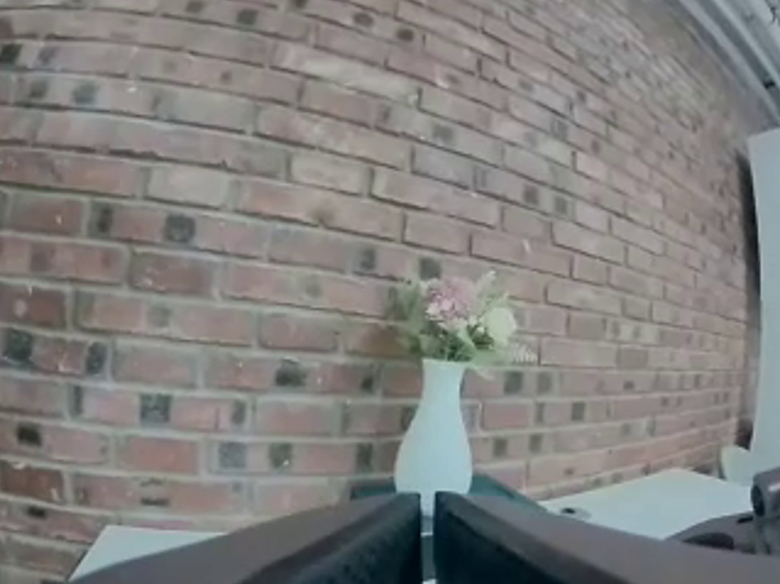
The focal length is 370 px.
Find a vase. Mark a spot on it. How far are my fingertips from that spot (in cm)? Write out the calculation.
Where the fingertips would meet: pixel (453, 484), depth ≈ 11.0 cm
Vase: pixel (436, 453), depth ≈ 46.3 cm
Forward = object depth - fingertip depth = 46.3 - 11.0 = 35.3 cm
Right of the fingertips ≈ 0.2 cm
Down from the fingertips ≈ 12.7 cm
Total distance = √(forward² + right² + down²) = √(35.3² + 0.2² + 12.7²) = 37.5 cm
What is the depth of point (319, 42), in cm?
51.8
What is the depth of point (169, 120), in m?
0.43
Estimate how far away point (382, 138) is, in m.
0.57
